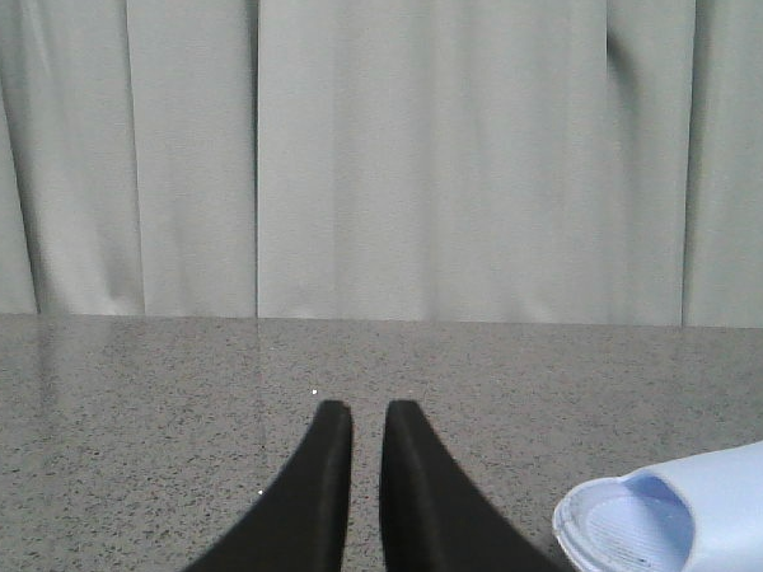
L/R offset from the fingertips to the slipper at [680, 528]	Right by 13.2 centimetres
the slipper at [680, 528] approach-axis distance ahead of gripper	11.1 centimetres
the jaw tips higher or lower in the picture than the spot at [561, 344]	Lower
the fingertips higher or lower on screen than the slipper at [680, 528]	Higher
